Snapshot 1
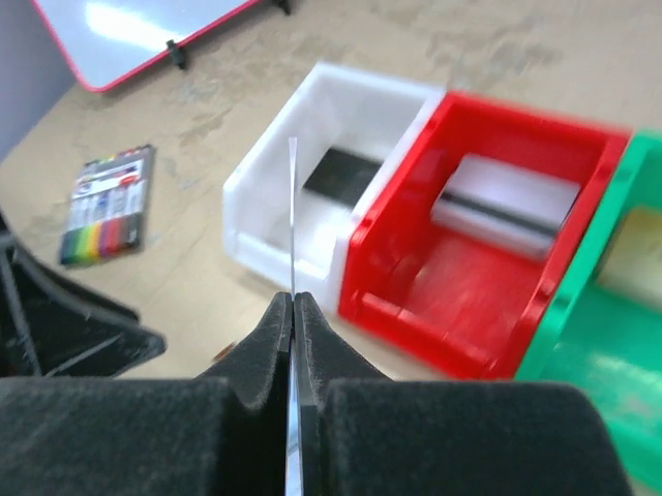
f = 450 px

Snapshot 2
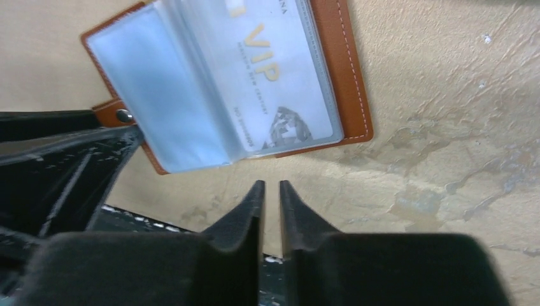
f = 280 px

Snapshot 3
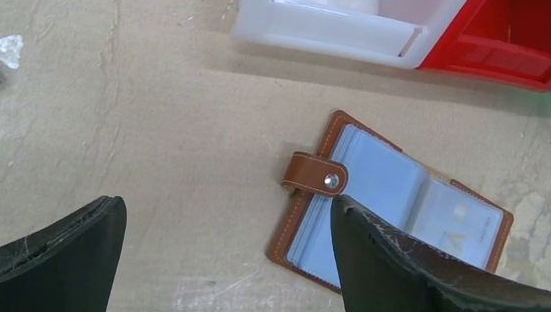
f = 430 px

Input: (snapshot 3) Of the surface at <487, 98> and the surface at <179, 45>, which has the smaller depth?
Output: The surface at <179, 45>
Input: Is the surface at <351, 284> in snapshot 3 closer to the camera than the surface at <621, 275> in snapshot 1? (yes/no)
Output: Yes
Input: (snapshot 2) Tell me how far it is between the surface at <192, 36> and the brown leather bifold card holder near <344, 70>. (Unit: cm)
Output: 7.8 cm
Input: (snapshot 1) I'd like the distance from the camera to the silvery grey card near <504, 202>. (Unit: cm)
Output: 34.0 cm
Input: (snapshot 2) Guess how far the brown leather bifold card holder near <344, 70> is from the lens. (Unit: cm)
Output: 13.1 cm
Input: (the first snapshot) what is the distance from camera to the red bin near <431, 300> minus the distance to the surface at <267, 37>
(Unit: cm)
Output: -20.5 cm
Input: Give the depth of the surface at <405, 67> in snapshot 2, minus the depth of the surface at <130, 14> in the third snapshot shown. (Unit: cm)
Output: -9.9 cm
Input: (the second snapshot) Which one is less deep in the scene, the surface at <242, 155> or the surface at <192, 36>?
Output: The surface at <192, 36>
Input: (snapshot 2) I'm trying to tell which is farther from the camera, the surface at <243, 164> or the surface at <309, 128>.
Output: The surface at <243, 164>
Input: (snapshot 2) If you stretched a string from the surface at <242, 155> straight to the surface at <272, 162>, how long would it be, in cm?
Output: 2.1 cm
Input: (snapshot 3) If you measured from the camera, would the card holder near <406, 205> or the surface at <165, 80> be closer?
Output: The surface at <165, 80>
